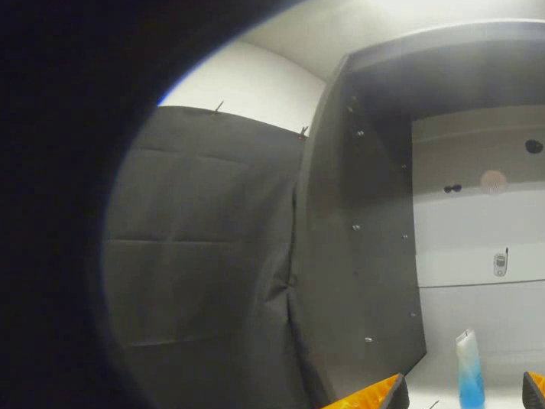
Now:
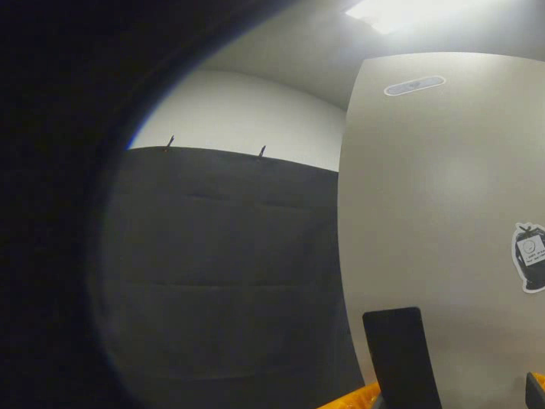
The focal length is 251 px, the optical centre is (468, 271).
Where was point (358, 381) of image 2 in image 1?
[278, 355]
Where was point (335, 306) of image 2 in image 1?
[257, 270]
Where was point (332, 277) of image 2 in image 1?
[257, 236]
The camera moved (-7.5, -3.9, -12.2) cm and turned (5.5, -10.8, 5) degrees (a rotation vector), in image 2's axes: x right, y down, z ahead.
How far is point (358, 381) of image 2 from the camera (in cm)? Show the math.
Match in image 1: (278, 355)
Lens distortion: too large to triangulate
Depth ~ 86.8 cm
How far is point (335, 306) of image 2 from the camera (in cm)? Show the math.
Match in image 1: (257, 270)
Lens distortion: too large to triangulate
Depth ~ 90.7 cm
